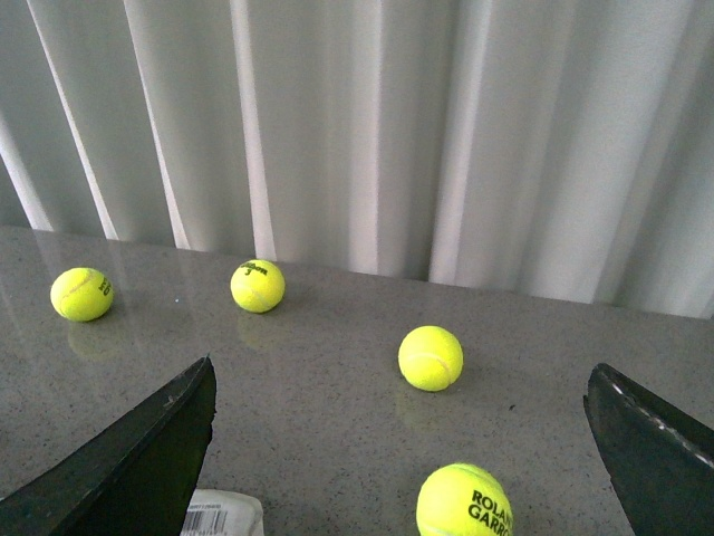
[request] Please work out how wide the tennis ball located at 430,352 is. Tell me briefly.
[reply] Somewhere near 65 mm.
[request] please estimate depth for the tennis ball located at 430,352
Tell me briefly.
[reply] Close to 446 mm.
